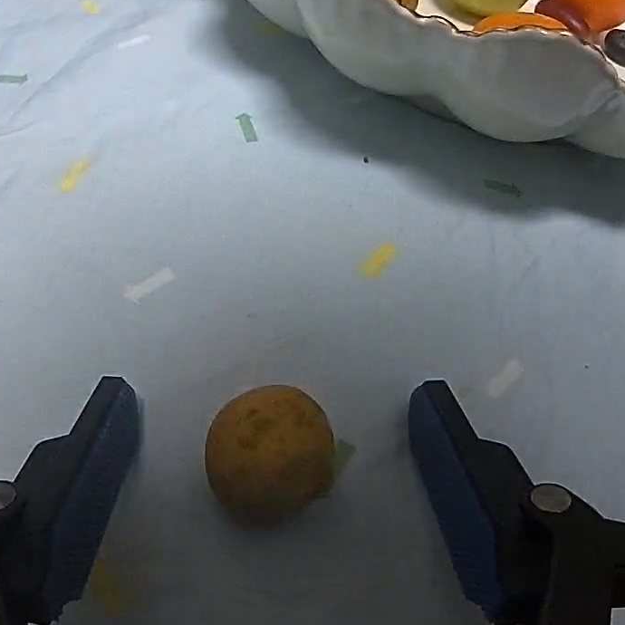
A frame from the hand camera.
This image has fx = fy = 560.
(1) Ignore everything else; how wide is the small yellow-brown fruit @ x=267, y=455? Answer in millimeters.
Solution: Probably around 26 mm.
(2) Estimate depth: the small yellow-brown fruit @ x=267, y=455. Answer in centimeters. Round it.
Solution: That's 9 cm.
